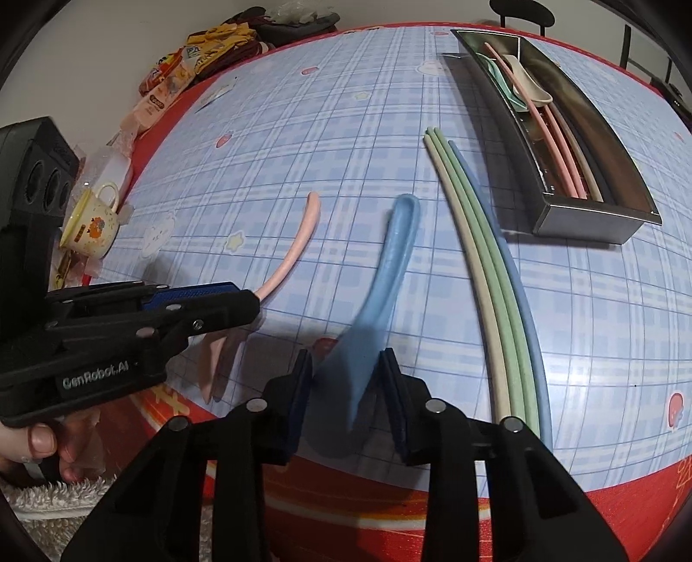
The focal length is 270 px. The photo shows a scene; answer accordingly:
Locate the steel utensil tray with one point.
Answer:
(613,215)

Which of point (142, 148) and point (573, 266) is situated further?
point (142, 148)

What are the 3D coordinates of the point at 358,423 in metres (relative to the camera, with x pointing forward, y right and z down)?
(0.121, 0.007, 0.069)

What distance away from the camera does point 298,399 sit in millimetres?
83

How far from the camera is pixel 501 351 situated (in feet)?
0.356

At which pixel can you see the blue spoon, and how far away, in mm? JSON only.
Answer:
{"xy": [389, 268], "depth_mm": 140}

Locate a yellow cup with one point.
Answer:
[93,220]

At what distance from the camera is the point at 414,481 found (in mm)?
102

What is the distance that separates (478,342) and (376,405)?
6.0 cm

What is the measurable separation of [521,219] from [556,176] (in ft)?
0.185

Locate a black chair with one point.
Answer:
(521, 8)

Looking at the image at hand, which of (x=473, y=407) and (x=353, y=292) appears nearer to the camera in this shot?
(x=473, y=407)

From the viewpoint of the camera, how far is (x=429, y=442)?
0.206ft

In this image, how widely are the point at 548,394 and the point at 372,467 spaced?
0.095m

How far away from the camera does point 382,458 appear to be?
112 mm

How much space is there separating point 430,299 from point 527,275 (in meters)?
0.058

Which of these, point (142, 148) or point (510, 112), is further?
point (142, 148)

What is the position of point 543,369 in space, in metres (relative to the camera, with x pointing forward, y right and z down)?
(0.097, 0.095, 0.040)

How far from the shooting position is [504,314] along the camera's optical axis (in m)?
0.113

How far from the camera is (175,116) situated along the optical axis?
0.420 m

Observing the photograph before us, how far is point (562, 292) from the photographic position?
0.361ft
